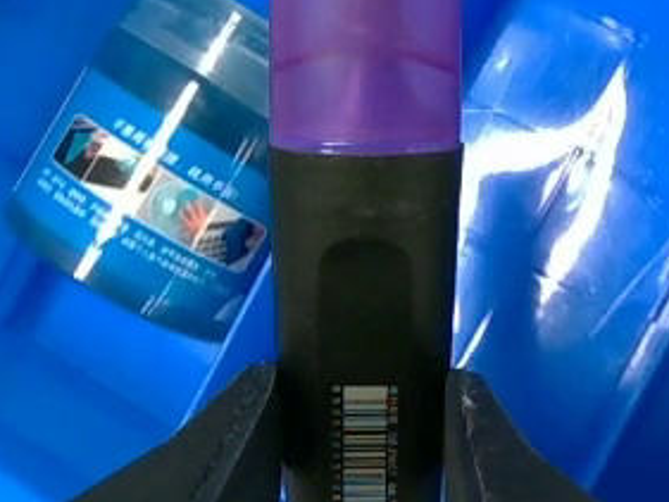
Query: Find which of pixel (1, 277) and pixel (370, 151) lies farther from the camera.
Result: pixel (1, 277)
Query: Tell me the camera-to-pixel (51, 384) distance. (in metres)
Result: 0.254
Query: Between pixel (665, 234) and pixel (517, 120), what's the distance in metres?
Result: 0.049
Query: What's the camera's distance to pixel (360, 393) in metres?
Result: 0.134
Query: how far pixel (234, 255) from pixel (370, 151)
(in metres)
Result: 0.096
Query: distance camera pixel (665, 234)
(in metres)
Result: 0.237
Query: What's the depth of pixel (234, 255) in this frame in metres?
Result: 0.213
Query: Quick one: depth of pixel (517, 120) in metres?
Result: 0.248
